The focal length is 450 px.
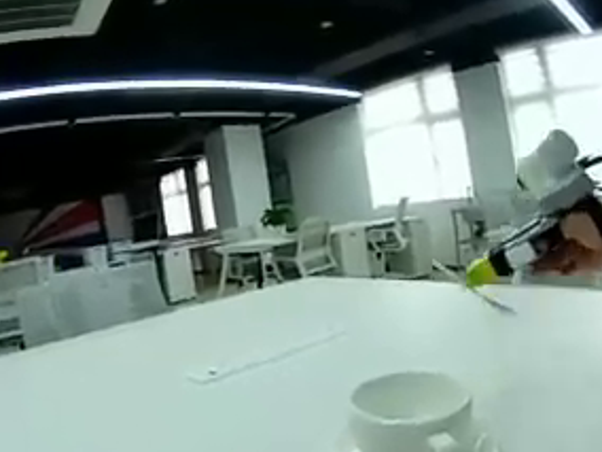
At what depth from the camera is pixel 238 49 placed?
3957 mm

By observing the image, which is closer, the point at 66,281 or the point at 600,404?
the point at 600,404

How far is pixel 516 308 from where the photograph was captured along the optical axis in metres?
0.78

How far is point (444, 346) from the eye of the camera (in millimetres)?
627

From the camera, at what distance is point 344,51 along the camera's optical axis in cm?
446.9

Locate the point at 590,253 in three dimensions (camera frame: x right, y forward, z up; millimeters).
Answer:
(314, 411, -15)

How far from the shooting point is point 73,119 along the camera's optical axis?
467.6 cm

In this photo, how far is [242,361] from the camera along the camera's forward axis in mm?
681

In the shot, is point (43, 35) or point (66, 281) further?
point (43, 35)

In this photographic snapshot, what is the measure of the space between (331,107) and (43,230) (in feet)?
13.79

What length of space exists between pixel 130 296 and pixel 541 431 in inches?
45.10

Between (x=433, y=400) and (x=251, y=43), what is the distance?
4.00 meters

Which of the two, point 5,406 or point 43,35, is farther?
point 43,35

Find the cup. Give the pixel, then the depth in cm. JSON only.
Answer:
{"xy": [408, 423], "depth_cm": 28.3}

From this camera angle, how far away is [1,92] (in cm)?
303.5

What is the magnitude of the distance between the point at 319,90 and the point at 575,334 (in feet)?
16.93

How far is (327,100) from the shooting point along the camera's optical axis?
6.03 meters

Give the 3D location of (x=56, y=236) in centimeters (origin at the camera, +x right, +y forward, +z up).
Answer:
(-294.9, 486.5, -4.7)
